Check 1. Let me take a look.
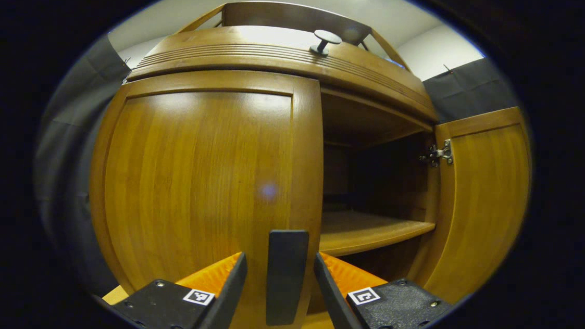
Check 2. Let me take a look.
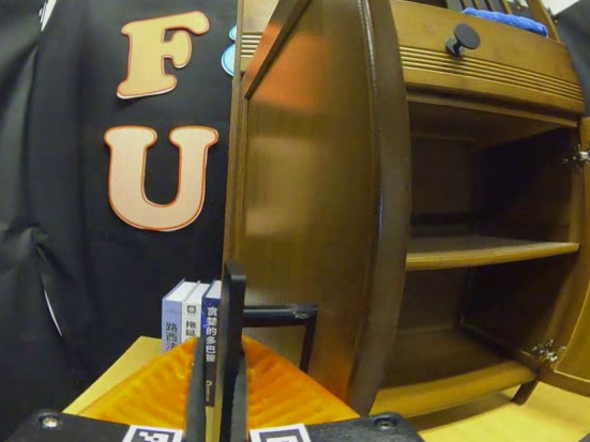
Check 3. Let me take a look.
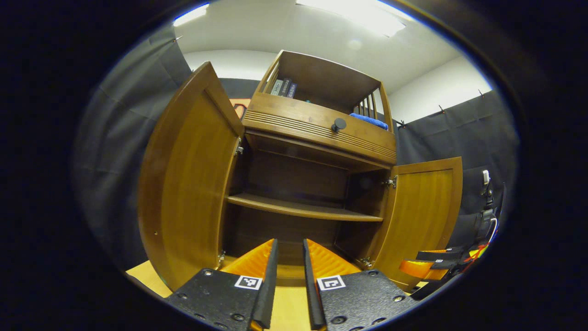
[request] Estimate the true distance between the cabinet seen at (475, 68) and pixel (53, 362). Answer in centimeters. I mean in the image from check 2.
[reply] ~124.0 cm
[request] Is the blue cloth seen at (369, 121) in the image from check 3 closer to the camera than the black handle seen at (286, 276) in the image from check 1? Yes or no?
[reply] No
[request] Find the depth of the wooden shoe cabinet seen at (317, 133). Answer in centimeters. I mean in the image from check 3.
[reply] ~43.1 cm
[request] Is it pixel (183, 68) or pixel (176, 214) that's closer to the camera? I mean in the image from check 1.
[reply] Pixel (176, 214)
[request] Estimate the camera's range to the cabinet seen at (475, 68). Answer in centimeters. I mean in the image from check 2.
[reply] ~37.2 cm
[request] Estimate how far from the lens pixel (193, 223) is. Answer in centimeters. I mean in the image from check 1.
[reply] ~12.6 cm
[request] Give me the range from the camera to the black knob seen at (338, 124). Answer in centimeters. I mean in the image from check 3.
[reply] ~40.2 cm
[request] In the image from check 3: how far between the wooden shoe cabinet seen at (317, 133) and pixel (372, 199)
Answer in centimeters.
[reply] ~40.4 cm
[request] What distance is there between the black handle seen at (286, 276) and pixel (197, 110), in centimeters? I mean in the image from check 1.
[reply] ~19.6 cm
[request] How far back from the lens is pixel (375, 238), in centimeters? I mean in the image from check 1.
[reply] ~20.1 cm
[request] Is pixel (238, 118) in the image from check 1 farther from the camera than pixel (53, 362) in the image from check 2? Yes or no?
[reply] No
